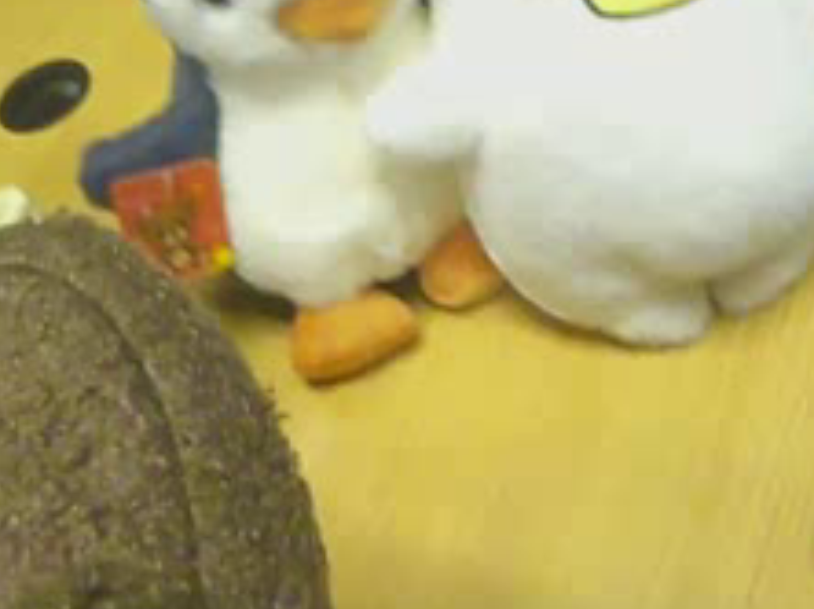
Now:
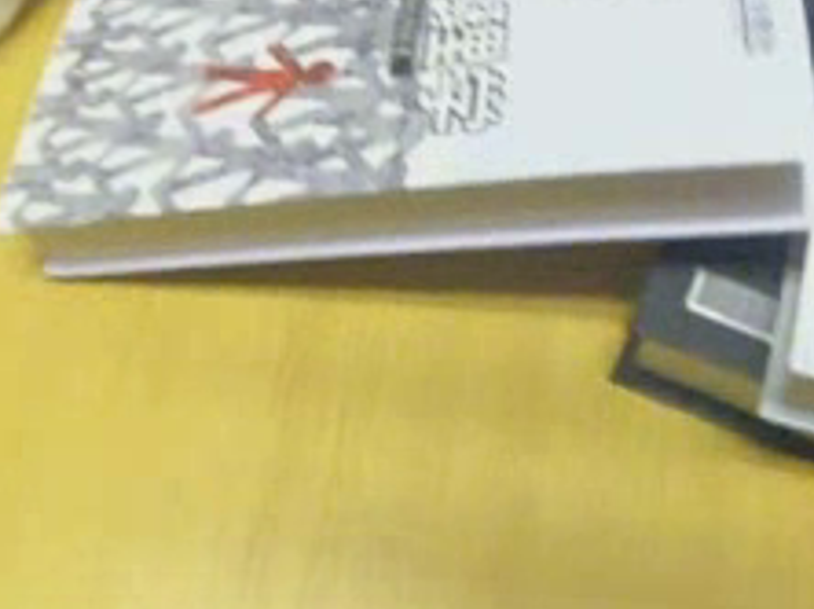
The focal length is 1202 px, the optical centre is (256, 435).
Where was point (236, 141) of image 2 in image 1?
out of view
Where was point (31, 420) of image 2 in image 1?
out of view
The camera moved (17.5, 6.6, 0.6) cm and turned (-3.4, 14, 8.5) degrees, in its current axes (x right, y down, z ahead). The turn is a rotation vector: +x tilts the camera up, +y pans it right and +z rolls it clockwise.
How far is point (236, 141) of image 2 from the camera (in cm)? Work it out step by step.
In image 1: out of view, so can't triangulate
Depth ~ 32.4 cm
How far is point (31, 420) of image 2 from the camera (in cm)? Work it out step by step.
In image 1: out of view, so can't triangulate
Depth ~ 36.6 cm
